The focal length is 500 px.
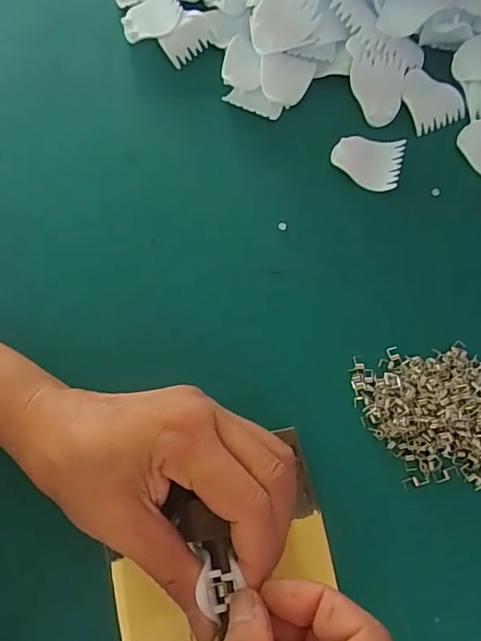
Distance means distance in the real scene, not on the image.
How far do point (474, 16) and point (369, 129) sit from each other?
0.350 ft

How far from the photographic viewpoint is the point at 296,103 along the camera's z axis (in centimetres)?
37.0

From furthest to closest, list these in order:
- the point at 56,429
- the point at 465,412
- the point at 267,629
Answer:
1. the point at 465,412
2. the point at 56,429
3. the point at 267,629

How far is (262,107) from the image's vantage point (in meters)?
0.358

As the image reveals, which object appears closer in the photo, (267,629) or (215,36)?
(267,629)

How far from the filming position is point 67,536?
265 millimetres

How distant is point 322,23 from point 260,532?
13.54 inches

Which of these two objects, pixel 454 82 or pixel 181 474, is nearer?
pixel 181 474

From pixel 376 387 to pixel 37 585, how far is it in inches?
8.36

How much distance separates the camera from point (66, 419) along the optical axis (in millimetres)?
232

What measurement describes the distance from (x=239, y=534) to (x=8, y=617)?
0.150m

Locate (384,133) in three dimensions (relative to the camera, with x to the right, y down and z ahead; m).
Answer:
(0.102, -0.131, 0.356)

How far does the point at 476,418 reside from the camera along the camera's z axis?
0.275m

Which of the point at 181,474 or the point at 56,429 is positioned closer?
the point at 181,474

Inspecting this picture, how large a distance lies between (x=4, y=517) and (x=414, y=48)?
409mm

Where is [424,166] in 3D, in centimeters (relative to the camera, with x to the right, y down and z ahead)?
(12.8, -10.6, 34.8)

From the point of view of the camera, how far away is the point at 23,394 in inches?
9.44

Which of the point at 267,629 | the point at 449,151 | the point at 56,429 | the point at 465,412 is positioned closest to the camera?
the point at 267,629

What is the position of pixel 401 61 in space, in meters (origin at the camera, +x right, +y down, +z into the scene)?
(0.117, -0.187, 0.367)

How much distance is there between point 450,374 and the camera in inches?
11.37

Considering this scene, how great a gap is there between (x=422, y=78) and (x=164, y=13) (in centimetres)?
19.8

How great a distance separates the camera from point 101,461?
0.212 meters

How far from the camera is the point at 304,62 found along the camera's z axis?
1.217ft
